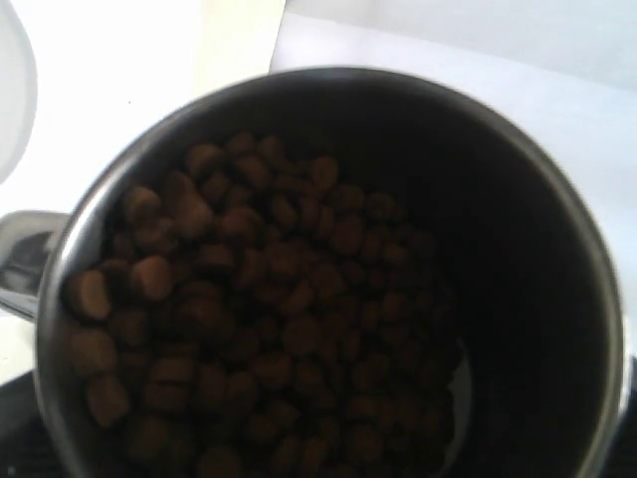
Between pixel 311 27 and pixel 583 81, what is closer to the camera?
pixel 583 81

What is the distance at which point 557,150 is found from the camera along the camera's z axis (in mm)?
512

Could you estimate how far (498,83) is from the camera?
532mm

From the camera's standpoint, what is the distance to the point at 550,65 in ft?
1.689

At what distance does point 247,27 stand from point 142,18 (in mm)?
184

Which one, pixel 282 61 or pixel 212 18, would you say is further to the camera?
pixel 282 61

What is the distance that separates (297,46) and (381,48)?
10.9 cm

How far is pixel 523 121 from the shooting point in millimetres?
524

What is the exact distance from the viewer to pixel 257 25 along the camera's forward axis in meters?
0.587

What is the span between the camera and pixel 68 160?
368 millimetres

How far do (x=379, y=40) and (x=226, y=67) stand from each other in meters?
0.181

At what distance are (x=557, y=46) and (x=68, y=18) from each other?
45.6 cm

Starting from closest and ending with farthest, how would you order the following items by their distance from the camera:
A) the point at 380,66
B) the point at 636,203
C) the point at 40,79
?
the point at 40,79 < the point at 636,203 < the point at 380,66

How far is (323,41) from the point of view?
0.601 metres

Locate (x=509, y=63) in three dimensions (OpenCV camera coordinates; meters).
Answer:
(0.204, -0.168, 0.528)

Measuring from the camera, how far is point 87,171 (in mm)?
390

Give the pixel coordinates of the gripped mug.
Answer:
[537,259]

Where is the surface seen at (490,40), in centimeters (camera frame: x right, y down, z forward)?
(18.7, -19.5, 53.5)
